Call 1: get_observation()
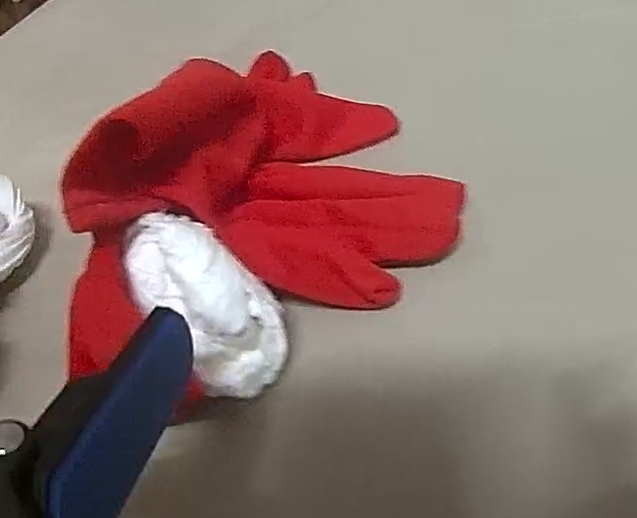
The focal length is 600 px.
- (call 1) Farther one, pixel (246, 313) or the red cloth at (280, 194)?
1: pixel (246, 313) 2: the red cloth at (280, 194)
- 2: the red cloth at (280, 194)
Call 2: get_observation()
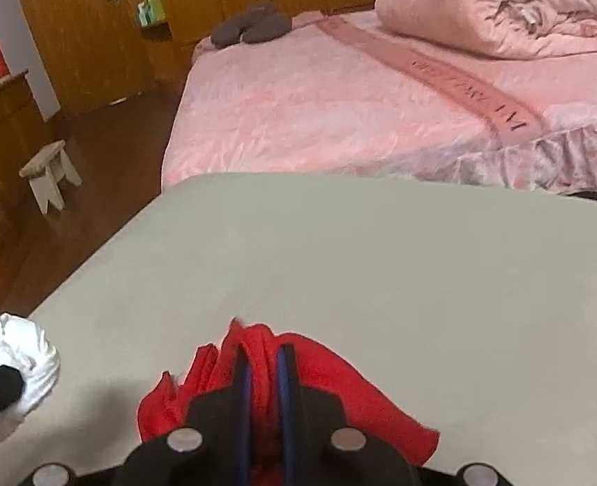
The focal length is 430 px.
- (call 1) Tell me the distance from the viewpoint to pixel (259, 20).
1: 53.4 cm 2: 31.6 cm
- 2: 31.6 cm
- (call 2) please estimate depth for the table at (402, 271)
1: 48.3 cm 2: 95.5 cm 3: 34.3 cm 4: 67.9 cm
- 3: 34.3 cm
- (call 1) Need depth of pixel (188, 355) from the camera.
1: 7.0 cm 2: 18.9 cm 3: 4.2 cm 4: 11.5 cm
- 4: 11.5 cm
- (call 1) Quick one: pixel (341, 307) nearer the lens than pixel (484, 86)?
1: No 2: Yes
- 2: Yes
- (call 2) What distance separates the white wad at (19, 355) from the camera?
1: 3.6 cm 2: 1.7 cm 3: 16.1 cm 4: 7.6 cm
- 3: 16.1 cm
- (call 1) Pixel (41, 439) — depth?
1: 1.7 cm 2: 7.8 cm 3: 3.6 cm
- 2: 7.8 cm
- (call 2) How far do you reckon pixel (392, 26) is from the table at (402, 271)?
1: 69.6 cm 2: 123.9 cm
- 2: 123.9 cm
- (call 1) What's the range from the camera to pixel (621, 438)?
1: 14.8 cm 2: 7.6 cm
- 1: 14.8 cm
